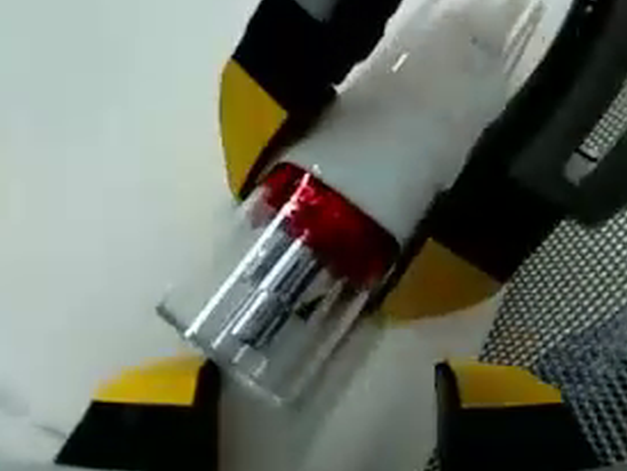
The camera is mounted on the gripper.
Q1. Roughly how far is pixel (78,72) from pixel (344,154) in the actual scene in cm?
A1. 10.7 centimeters

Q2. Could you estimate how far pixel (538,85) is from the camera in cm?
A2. 7.7 centimeters

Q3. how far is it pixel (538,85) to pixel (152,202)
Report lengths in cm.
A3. 11.4 centimeters

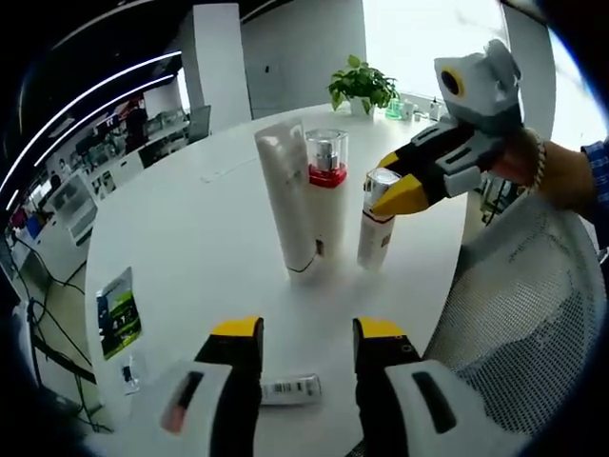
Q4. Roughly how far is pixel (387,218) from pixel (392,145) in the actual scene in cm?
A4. 56.9 centimeters

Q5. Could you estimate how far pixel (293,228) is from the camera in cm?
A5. 18.6 centimeters

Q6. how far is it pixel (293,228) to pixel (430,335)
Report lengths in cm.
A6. 19.8 centimeters

